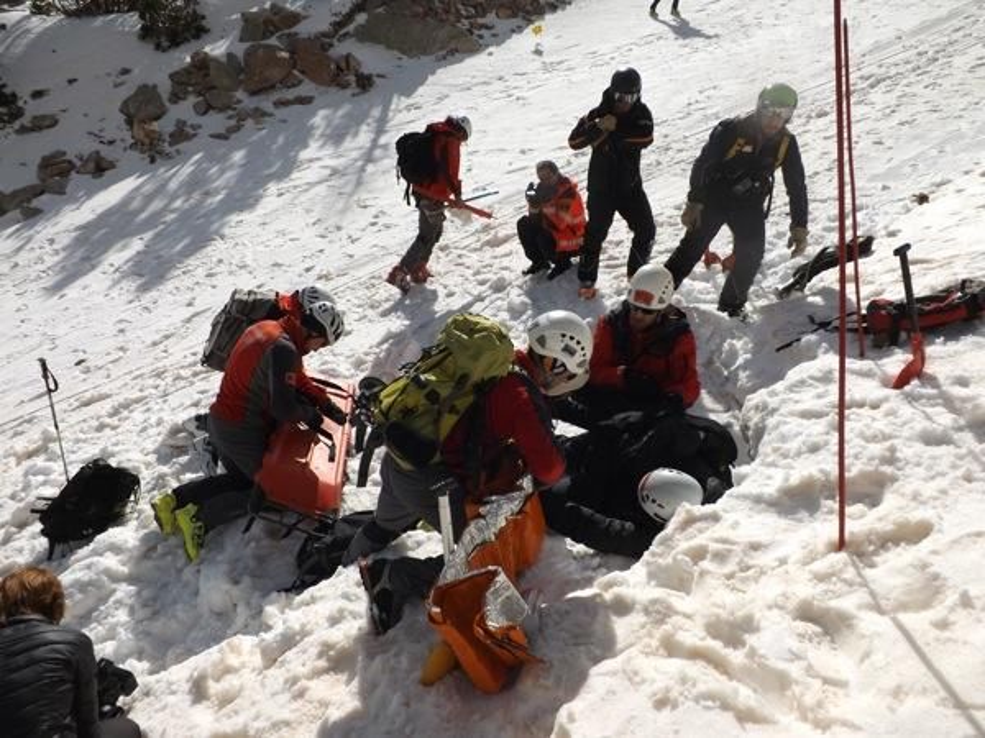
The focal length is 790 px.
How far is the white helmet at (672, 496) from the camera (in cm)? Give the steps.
Endpoints: (637, 496), (703, 496)
Actual span: about 35.0 cm
Span in pixels = 703 - 637 = 66 px
Depth = focal length * actual span / span in pixels = 790 * 35.0 / 66 = 418.9 cm
